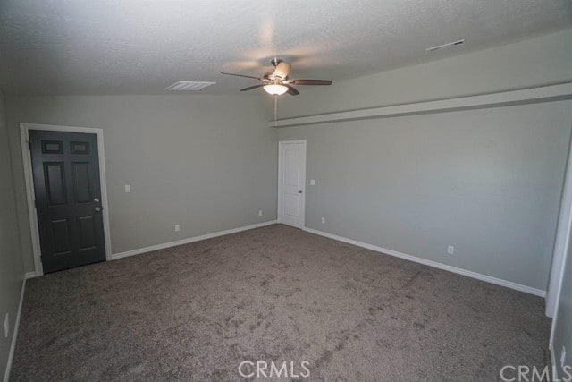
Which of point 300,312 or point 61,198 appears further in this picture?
point 61,198

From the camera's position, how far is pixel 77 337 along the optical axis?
246 cm

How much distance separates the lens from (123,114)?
4.21 metres

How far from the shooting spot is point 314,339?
246cm

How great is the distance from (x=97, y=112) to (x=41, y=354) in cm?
322

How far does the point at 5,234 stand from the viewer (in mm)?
2488

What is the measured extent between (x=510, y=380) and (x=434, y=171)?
8.94ft

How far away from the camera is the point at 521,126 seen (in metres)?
3.26

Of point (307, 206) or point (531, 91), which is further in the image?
point (307, 206)

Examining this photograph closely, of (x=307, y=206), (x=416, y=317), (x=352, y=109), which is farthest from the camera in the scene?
(x=307, y=206)

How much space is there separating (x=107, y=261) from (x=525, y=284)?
601cm

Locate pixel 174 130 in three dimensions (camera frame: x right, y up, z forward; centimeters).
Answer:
(-203, 111, 478)

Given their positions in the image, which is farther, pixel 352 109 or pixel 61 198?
pixel 352 109

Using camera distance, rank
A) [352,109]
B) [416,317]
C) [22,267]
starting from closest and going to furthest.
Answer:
[416,317] < [22,267] < [352,109]

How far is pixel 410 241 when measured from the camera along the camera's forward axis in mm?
4391

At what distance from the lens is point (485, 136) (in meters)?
3.52

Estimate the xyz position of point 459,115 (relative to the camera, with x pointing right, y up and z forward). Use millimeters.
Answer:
(2458, 1062, 3709)

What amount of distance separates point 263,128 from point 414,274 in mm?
4271

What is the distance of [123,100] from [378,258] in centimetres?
491

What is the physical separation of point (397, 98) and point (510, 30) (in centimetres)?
161

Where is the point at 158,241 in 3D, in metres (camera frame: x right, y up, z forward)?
(-2.33, -0.93, 4.79)

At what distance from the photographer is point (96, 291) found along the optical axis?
330 cm

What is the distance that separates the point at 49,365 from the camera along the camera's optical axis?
7.00 ft
